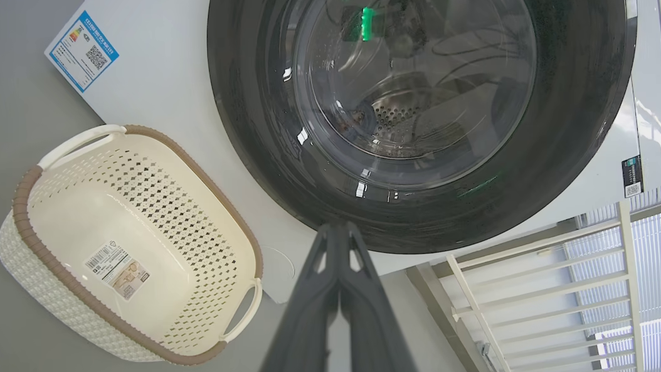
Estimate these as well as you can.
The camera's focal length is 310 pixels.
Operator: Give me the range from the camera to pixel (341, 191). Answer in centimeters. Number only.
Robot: 44.0
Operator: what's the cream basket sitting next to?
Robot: It's next to the white washing machine with the round dark-rimmed door.
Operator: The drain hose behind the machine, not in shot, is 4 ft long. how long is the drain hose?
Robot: 4 ft
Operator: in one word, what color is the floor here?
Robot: Gray
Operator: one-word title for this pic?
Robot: Laundry
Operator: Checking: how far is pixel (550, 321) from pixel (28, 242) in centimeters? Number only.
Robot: 187.4
